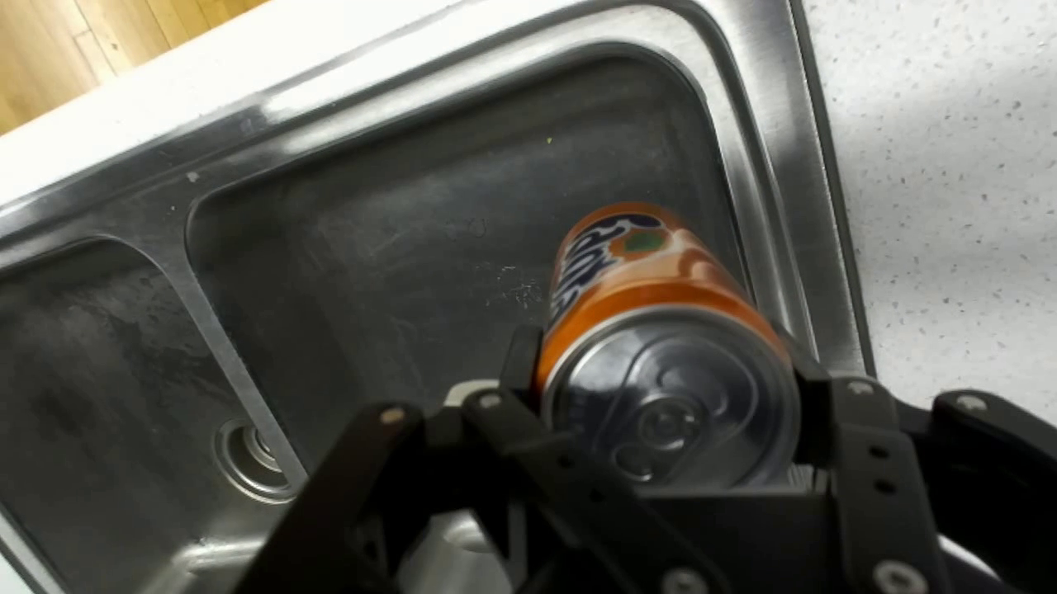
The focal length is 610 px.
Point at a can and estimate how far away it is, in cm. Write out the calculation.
Location: (665, 382)
Endpoints: (546, 327), (791, 370)
Size in pixels = √((791 − 546)² + (370 − 327)²) = 249 px
Real size ≈ 5.6 cm
Depth = focal length × real size / size in pixels = 610 × 5.6 / 249 = 13.7 cm
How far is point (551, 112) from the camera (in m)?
0.422
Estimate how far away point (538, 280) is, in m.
0.483
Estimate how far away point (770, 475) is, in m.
0.138
